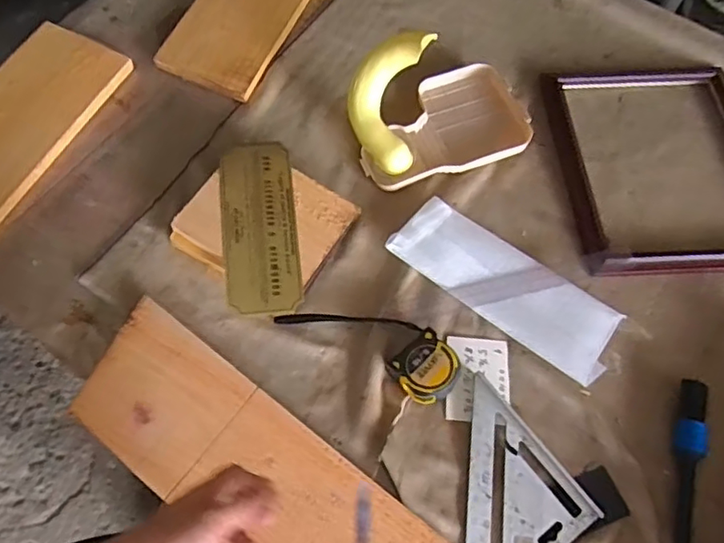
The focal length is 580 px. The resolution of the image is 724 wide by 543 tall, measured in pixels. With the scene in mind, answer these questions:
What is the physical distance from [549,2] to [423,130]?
320 millimetres

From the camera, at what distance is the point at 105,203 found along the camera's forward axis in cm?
73.2

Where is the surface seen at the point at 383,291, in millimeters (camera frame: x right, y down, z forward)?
(24, 24, 698)

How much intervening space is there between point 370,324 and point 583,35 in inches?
22.15

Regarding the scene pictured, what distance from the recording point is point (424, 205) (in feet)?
2.404

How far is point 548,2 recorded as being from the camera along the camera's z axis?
0.912 meters

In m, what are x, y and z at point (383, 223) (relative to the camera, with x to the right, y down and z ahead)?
(0.026, -0.060, 0.732)

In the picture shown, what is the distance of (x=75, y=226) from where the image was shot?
28.15 inches

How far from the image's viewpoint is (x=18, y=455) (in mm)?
1280

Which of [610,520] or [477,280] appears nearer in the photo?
[610,520]

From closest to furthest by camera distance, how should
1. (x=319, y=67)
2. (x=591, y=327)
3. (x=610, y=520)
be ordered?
(x=610, y=520) → (x=591, y=327) → (x=319, y=67)

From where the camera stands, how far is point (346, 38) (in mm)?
854

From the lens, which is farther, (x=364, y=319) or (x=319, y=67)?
(x=319, y=67)

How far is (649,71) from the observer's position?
875 millimetres

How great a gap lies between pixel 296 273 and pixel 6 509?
3.404ft

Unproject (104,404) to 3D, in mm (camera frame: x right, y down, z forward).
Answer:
(-279, 144, 611)

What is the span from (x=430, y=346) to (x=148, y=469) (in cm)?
32.9

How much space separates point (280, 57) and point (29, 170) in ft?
1.241

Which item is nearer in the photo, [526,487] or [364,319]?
[526,487]

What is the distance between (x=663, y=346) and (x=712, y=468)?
0.440 ft

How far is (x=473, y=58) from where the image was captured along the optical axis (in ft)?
2.844

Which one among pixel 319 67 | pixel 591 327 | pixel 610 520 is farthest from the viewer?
pixel 319 67

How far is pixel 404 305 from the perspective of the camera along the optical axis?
694 millimetres
